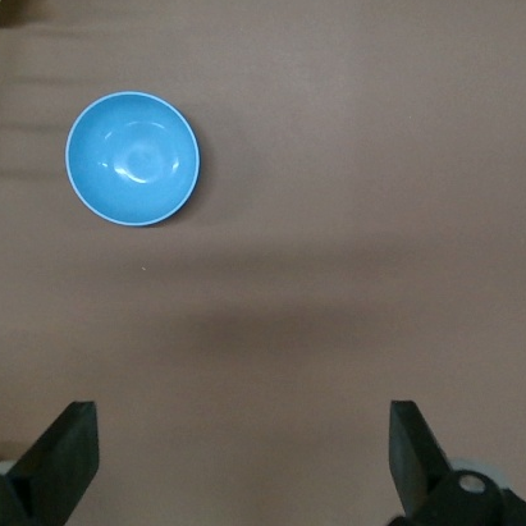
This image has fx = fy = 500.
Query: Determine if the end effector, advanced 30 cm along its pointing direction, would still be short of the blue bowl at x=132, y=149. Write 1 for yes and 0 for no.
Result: 1
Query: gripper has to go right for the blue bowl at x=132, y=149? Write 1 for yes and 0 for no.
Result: 0
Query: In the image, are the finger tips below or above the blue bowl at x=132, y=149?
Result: below
